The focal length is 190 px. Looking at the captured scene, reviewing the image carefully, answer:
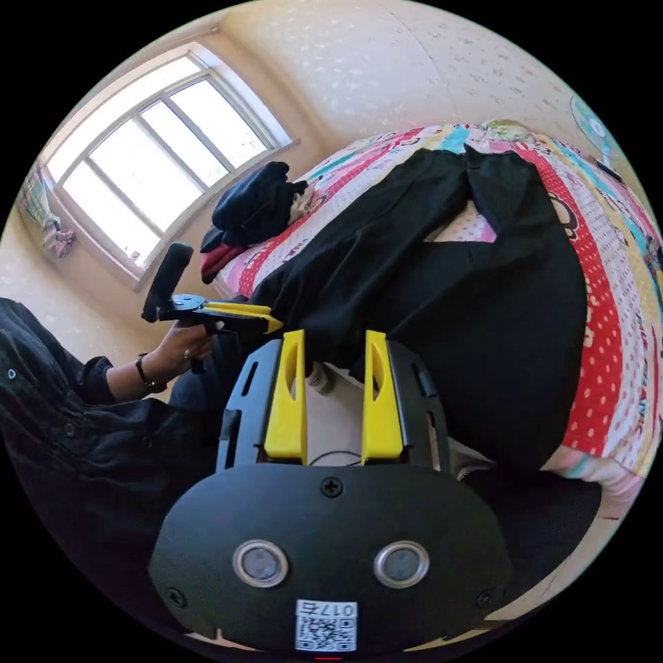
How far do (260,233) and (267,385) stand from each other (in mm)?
546

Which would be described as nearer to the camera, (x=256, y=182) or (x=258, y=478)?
(x=258, y=478)

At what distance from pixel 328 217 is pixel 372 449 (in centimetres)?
45.2

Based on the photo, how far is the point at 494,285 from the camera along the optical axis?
0.470 feet

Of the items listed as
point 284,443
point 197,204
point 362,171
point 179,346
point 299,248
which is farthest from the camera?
point 197,204

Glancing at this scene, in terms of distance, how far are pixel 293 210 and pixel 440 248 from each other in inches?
17.71

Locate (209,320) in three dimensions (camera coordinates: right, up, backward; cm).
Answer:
(-16.6, 2.5, -23.3)

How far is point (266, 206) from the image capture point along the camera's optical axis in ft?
1.456

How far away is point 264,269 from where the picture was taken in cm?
38.6

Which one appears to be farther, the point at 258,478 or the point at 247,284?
the point at 247,284

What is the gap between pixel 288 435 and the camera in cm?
6.4

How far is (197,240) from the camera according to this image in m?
1.041

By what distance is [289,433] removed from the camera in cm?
6.4

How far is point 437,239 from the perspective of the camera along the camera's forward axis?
0.680 ft

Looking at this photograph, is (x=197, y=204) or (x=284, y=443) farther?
(x=197, y=204)

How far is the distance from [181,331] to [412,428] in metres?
0.301

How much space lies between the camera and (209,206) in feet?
3.292

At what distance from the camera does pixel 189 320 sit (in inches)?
9.11

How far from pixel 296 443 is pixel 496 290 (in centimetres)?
20.6

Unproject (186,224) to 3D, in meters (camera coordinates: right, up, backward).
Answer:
(-0.990, 0.778, -0.958)

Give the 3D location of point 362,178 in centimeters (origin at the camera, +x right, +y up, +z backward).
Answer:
(9.4, 46.8, -44.9)

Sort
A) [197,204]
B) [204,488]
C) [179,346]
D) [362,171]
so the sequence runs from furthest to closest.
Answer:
[197,204] > [362,171] > [179,346] > [204,488]

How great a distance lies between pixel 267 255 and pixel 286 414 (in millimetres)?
429
